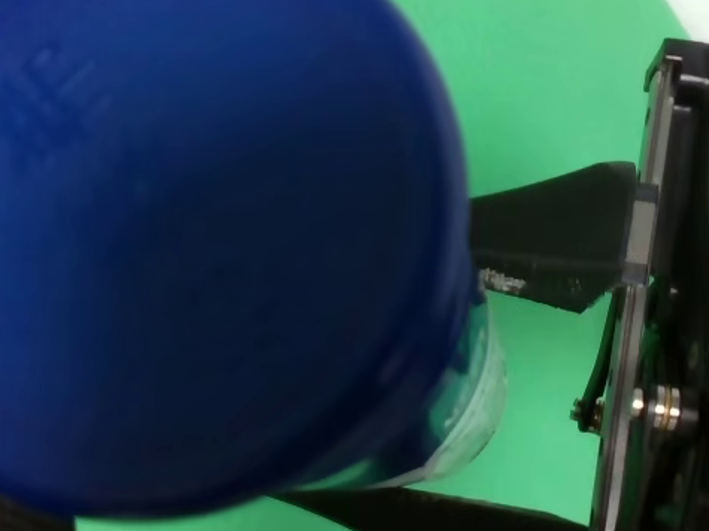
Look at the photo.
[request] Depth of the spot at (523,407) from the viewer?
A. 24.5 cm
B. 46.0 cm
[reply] B
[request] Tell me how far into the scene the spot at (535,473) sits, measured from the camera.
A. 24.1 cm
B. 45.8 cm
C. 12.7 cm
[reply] B
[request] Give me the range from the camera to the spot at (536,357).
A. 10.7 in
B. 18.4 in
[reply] B
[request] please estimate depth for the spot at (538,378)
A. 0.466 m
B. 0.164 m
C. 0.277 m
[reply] A
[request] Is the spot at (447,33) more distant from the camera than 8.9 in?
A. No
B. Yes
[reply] B
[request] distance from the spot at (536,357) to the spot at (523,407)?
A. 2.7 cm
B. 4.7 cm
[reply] A
